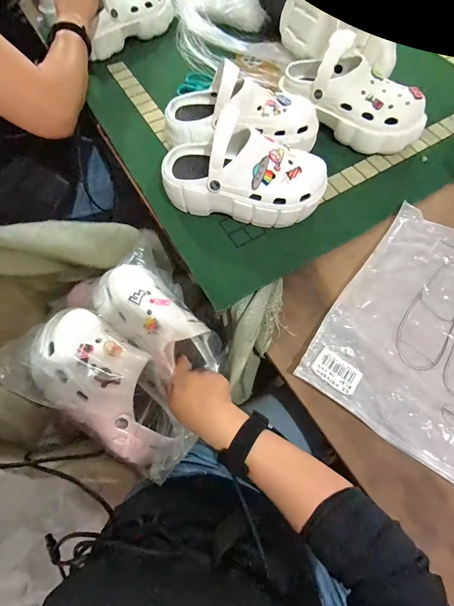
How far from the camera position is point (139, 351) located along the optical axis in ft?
1.423

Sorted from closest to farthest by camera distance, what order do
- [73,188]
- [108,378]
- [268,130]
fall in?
[108,378] < [268,130] < [73,188]

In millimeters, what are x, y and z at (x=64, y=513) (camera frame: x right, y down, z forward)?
(-452, 587, 872)

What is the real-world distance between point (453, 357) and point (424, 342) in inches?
1.60

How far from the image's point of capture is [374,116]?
531 millimetres

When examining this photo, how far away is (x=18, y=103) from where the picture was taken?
1.583ft

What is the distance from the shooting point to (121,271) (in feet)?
1.478

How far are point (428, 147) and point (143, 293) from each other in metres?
0.564

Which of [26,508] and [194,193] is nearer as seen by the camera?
[194,193]

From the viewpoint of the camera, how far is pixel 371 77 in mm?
526

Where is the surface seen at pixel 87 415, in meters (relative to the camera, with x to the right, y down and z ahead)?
(-0.180, 0.146, 0.405)

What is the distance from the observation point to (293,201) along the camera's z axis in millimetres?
469

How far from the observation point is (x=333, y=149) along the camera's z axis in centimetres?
58.1

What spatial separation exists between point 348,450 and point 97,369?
0.343 m

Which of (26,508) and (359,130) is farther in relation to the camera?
(26,508)

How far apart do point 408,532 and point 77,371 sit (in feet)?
1.456

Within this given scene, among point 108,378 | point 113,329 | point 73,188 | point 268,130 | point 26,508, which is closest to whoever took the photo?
point 108,378

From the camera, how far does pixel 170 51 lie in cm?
70.5

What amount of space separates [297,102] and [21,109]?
438 mm

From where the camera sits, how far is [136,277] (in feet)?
1.491

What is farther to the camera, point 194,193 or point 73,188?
point 73,188

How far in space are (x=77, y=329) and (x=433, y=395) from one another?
478mm

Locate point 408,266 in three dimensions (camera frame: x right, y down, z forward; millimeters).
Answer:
(284, -57, 488)
